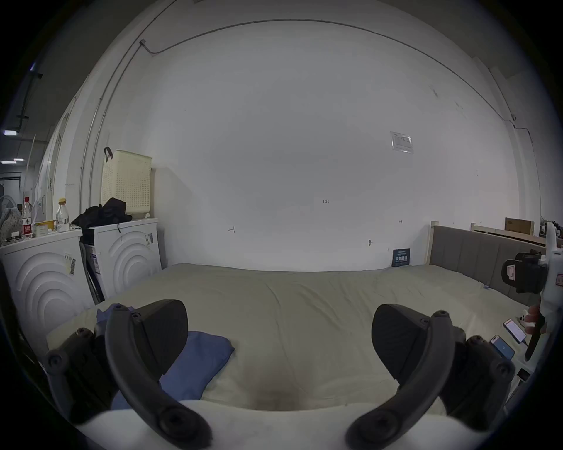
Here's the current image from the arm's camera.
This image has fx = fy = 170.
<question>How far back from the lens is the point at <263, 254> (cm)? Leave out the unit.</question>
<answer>112.2</answer>
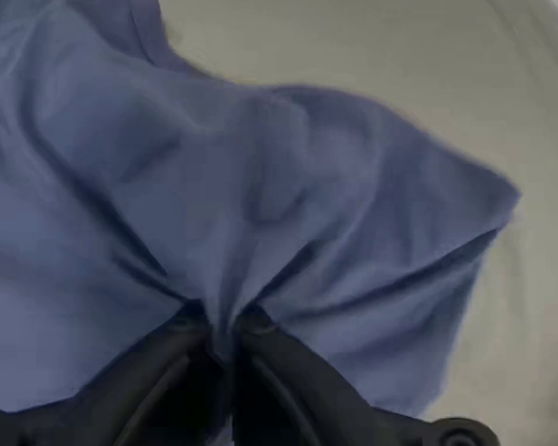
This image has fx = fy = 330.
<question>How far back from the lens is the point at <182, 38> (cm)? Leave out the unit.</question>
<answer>16.2</answer>
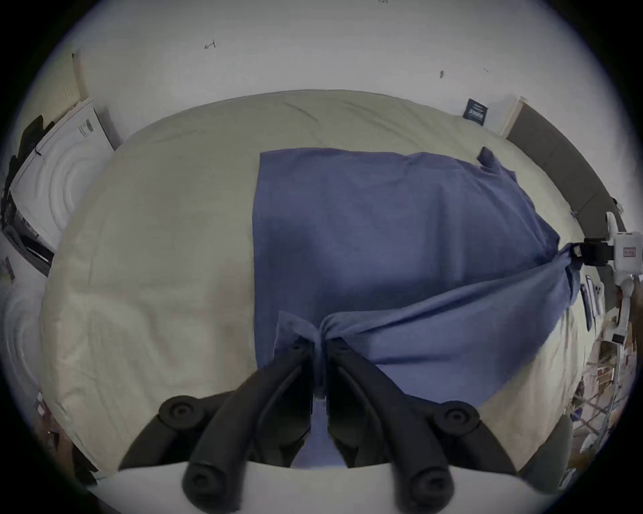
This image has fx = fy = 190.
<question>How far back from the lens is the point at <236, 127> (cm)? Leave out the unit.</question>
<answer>31.9</answer>
